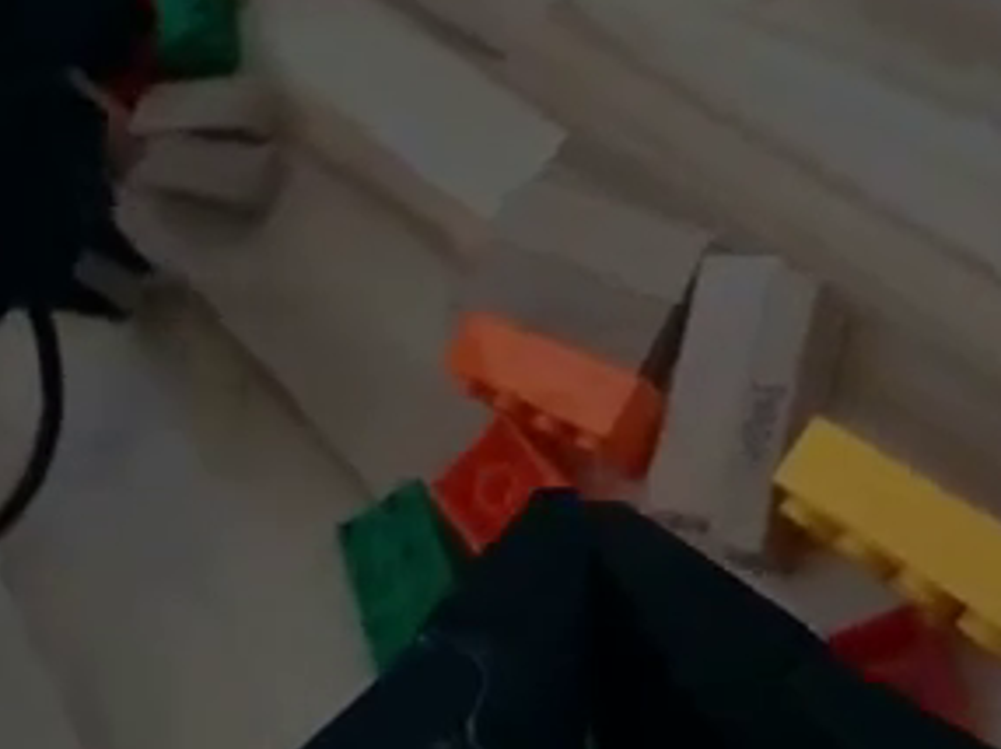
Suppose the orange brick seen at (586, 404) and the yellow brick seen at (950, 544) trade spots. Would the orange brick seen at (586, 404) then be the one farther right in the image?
Yes
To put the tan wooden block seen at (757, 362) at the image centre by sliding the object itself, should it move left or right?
Left
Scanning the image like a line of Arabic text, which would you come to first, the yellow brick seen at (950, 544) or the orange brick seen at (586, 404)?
The yellow brick
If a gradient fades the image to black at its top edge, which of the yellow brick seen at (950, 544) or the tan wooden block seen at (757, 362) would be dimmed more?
The tan wooden block
